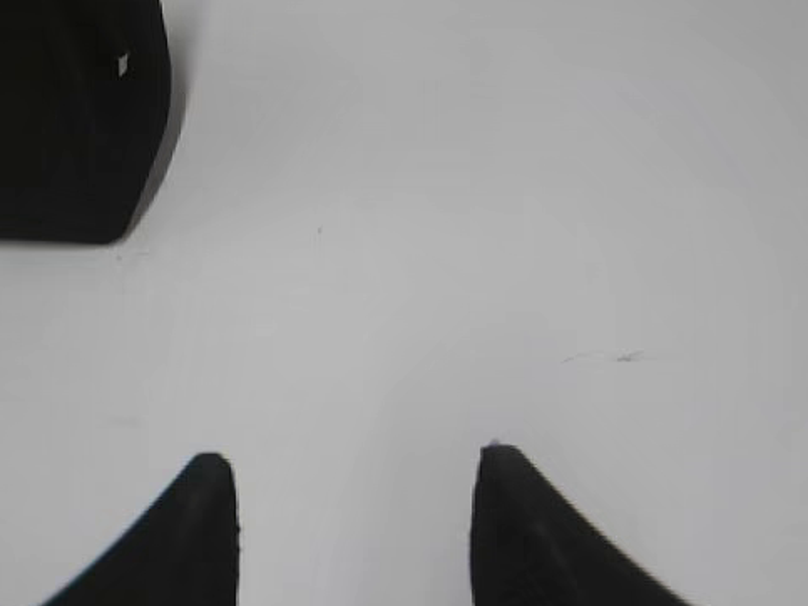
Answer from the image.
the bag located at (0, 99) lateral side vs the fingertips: Left.
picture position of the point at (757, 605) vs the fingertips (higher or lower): Lower.
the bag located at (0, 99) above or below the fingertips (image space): Above.
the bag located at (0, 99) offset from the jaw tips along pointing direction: 28.7 centimetres.
